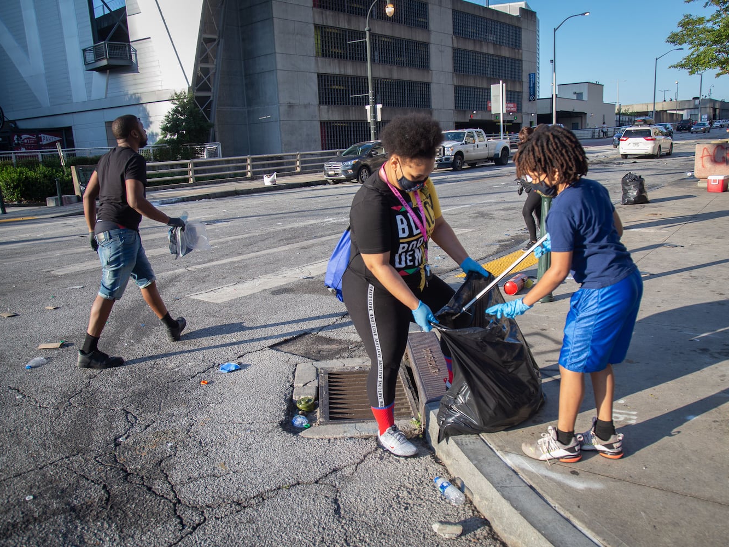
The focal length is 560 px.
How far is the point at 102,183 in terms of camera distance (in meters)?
4.53

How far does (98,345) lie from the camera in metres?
5.03

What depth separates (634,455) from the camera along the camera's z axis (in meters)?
2.86

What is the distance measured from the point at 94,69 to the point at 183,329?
36.8 metres

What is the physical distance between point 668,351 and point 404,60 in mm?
44447

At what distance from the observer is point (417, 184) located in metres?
2.91

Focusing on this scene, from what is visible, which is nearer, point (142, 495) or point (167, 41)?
point (142, 495)

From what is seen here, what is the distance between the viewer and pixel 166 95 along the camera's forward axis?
3375cm

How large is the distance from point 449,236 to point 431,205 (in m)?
0.32

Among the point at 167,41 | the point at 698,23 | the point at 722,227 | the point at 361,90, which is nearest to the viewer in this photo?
the point at 722,227

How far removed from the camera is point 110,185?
4.48 m

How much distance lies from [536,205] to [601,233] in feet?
17.4

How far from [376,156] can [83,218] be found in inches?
466

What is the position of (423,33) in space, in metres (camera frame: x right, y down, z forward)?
(4.90, -19.95, 46.28)

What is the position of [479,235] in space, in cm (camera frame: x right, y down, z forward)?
(200, -66, 969)

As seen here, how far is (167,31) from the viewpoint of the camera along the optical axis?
32.7 m

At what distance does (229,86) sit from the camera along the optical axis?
36.6 metres

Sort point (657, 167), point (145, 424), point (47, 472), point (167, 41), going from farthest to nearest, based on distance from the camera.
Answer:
point (167, 41) > point (657, 167) > point (145, 424) > point (47, 472)

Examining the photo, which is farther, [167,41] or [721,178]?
[167,41]

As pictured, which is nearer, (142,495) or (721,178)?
(142,495)

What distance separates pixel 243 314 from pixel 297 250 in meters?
3.26

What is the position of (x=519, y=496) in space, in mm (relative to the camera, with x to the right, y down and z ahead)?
(716, 1031, 2572)

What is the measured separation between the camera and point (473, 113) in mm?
52282
